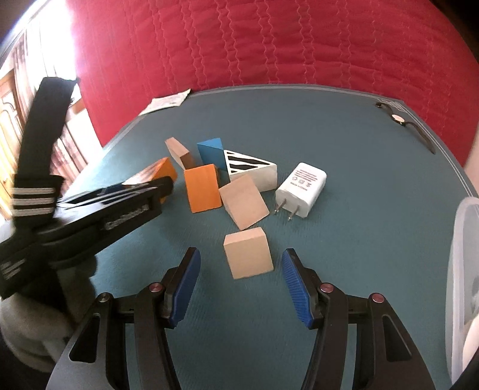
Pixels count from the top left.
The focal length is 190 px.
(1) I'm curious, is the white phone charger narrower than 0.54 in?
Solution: no
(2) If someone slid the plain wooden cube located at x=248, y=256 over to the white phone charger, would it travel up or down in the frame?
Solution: up
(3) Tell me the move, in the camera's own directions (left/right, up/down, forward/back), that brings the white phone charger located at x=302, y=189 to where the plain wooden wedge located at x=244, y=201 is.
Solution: left 1.8 in / down 0.4 in / forward 0.5 in
